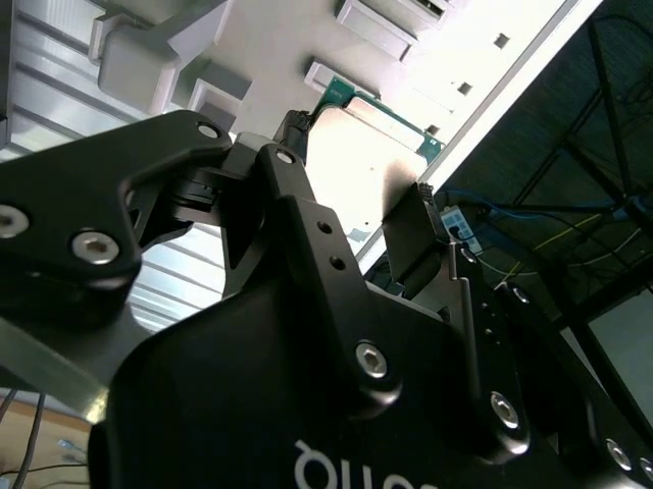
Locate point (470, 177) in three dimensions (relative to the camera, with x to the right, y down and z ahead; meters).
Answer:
(0.459, -0.205, 1.265)

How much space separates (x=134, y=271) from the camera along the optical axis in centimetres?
6.4

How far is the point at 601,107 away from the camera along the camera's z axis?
1.09 metres

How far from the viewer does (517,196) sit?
129.0 centimetres

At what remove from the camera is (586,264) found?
144.6cm

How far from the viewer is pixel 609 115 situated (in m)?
0.95

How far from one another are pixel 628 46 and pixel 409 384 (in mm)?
1315

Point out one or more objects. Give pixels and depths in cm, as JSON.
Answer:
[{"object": "cpu", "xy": [371, 167], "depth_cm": 14.8}]

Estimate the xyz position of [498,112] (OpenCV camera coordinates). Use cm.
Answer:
(13.9, -10.5, 32.2)

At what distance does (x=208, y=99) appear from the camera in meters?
0.31

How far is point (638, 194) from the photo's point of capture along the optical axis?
3.024 ft

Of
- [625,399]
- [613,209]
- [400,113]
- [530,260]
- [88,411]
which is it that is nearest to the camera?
[88,411]

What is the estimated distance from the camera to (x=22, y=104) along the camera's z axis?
33.0 centimetres

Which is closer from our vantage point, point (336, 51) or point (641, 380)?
point (336, 51)

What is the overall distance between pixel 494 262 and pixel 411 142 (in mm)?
1446

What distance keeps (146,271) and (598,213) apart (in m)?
1.10

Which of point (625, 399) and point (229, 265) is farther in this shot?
point (625, 399)

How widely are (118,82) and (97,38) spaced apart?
0.388 feet
